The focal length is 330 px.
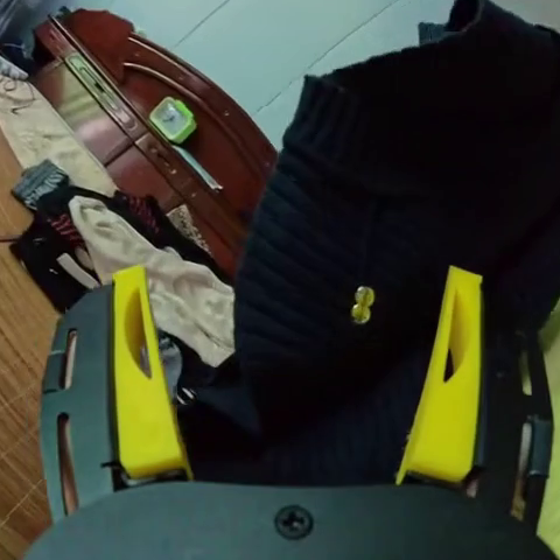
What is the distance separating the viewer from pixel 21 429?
0.42 m

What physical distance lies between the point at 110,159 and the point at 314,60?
1.16m

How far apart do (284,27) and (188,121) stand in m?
0.79

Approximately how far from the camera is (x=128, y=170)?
1318 millimetres

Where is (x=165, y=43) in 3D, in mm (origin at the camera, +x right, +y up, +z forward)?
(-672, 1337, 1528)

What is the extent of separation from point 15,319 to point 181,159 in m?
1.01

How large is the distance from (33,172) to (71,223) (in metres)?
0.37

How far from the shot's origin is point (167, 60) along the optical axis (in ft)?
4.64

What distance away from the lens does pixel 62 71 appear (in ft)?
4.24

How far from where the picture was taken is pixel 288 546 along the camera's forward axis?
0.146 ft

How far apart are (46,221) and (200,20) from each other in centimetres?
151.5

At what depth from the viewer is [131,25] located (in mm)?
1429

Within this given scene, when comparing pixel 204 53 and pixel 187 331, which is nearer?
pixel 187 331

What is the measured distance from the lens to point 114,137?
1332 mm

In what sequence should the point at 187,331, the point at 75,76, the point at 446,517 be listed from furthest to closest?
the point at 75,76 > the point at 187,331 > the point at 446,517

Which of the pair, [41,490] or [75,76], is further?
[75,76]

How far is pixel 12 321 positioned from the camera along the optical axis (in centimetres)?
55.4

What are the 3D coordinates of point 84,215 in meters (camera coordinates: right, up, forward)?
(-0.553, 0.178, 0.829)

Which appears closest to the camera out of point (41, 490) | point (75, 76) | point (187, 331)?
point (41, 490)

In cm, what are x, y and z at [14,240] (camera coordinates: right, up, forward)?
(-70.7, 9.6, 70.9)

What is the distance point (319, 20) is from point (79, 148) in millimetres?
1410

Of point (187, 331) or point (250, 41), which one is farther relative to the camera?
point (250, 41)

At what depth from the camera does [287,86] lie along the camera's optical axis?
1.57 m
